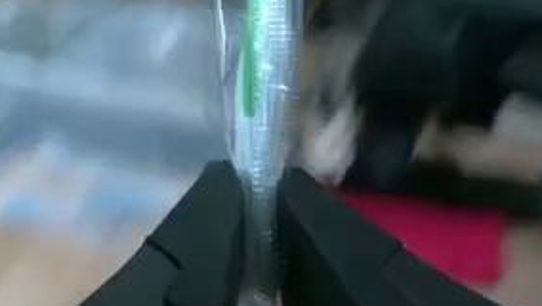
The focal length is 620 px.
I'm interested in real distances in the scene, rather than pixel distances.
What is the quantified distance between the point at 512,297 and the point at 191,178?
0.257 m

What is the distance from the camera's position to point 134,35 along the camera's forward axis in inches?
21.54

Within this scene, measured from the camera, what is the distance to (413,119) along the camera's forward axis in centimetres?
56.6

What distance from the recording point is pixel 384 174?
1.901 ft

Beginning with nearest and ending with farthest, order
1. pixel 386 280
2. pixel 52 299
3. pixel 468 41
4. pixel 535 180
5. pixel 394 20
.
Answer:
pixel 386 280
pixel 52 299
pixel 394 20
pixel 535 180
pixel 468 41

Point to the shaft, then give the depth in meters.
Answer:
(254, 146), 0.103 meters

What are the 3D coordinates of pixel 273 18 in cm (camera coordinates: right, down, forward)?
(0.0, -2.3, 10.2)

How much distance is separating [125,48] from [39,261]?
205mm

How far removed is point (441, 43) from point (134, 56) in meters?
0.268

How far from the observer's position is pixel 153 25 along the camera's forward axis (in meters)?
0.541

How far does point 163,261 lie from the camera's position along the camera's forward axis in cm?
7.2

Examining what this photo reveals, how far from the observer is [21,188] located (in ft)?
1.504

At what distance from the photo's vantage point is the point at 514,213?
0.578 metres

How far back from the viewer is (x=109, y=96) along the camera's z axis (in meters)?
0.388

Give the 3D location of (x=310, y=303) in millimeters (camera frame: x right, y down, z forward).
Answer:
(5, 19, 83)

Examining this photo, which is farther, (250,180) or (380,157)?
(380,157)

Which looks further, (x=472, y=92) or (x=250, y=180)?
(x=472, y=92)

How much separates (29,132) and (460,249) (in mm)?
356
